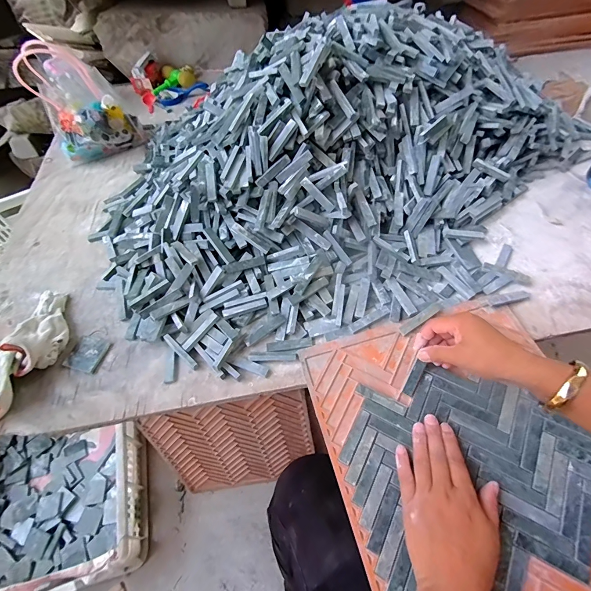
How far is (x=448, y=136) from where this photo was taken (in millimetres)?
543

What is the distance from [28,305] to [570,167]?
91.7 cm

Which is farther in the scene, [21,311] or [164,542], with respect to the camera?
[164,542]

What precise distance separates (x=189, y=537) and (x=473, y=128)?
92.1 cm

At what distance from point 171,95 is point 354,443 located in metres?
0.878

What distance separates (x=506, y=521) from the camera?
339 mm

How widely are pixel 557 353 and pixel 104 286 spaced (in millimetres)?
1009

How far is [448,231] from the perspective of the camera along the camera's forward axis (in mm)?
520

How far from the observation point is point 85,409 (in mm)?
421

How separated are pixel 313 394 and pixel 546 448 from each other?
257mm

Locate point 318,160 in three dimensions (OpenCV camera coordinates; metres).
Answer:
(0.035, -0.202, 0.512)

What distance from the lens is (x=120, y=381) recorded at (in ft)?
1.453

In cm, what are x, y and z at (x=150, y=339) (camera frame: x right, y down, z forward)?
(-19.3, 5.9, 45.6)

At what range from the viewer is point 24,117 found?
96.1 centimetres

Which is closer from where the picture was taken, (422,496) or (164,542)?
(422,496)

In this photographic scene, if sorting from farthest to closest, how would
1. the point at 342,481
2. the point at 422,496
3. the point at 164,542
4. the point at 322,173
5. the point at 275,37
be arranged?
the point at 164,542 → the point at 275,37 → the point at 322,173 → the point at 342,481 → the point at 422,496

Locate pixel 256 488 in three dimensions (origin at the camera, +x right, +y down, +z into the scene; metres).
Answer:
(-0.086, 0.424, 0.754)

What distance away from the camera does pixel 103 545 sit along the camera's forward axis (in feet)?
2.071

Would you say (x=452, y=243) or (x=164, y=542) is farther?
(x=164, y=542)

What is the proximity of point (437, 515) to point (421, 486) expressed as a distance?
0.029 metres

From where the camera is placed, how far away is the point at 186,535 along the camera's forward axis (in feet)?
2.282

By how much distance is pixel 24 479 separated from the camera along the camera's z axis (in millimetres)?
692

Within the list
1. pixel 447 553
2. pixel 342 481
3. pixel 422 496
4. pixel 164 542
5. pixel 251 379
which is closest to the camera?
pixel 447 553
